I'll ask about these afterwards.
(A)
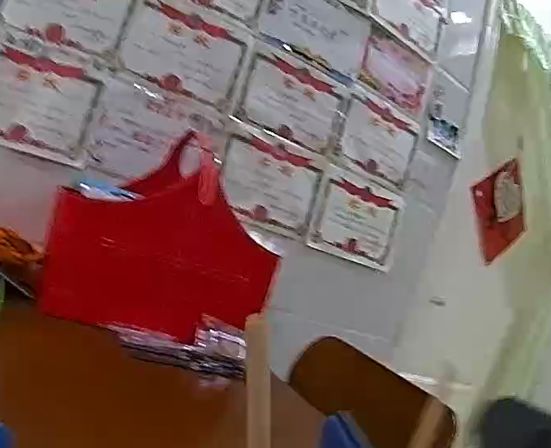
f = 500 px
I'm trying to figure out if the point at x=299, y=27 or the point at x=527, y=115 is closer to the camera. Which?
the point at x=299, y=27

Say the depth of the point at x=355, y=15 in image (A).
Around 118.5 centimetres.

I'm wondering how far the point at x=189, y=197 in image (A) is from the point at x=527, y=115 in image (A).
Around 140.9 centimetres.

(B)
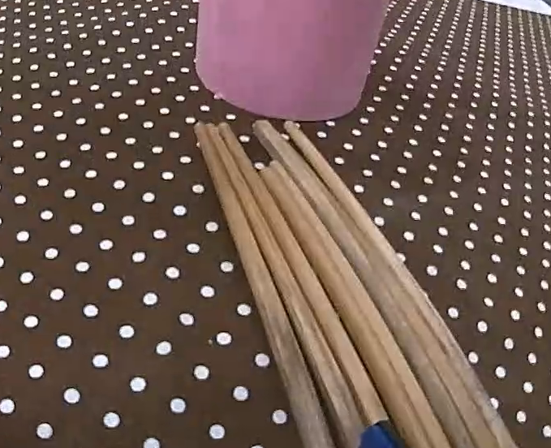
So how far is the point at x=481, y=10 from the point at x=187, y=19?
That's roughly 27.7 centimetres.

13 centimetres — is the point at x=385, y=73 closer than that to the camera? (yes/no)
No.

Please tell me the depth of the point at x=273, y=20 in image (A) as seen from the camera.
I'd estimate 107.7 centimetres.

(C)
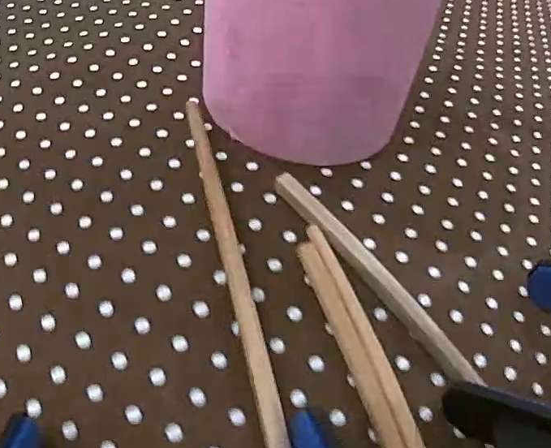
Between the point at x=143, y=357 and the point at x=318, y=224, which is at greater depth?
Probably the point at x=318, y=224.

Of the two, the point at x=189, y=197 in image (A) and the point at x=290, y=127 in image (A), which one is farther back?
The point at x=290, y=127 in image (A).

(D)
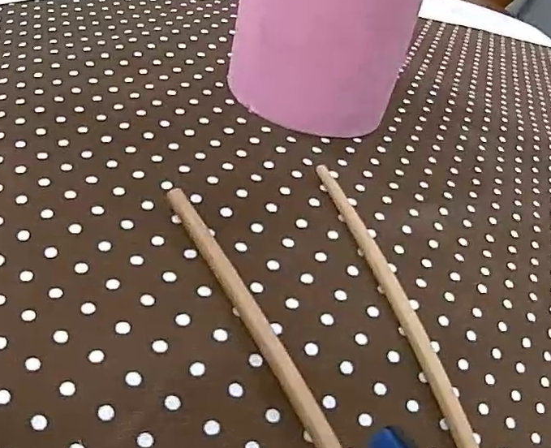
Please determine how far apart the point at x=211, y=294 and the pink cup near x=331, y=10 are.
About 12.0 centimetres, straight-line.

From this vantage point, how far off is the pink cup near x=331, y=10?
Estimated at 18.5 centimetres.

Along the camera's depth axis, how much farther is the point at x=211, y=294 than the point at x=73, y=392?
3.3 centimetres, approximately.

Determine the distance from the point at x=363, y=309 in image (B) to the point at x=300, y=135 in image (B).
My estimate is 8.1 centimetres.

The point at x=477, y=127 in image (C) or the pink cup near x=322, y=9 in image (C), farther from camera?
the point at x=477, y=127 in image (C)

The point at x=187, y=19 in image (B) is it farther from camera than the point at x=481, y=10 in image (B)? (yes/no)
No.

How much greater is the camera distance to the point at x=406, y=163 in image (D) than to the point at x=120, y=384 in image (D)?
The point at x=406, y=163 in image (D) is 10.9 centimetres farther back.

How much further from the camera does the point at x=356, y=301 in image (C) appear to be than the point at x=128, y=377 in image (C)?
Depth difference is 2.1 centimetres.

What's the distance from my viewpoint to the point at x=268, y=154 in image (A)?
The depth is 111.5 centimetres.

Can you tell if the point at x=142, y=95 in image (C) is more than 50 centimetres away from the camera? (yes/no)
No.

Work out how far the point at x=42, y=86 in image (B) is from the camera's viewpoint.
The depth is 20.0 centimetres.

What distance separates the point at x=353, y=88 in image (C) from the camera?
Somewhere near 17.2 centimetres.

